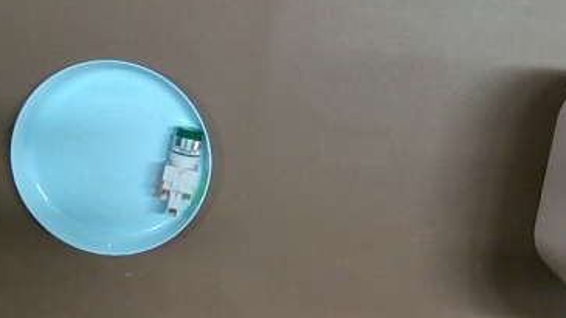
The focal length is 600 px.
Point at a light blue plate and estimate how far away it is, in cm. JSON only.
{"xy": [92, 140], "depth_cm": 56.6}
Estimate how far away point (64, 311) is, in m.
0.604
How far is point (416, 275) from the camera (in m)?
0.609
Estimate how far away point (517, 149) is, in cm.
58.6
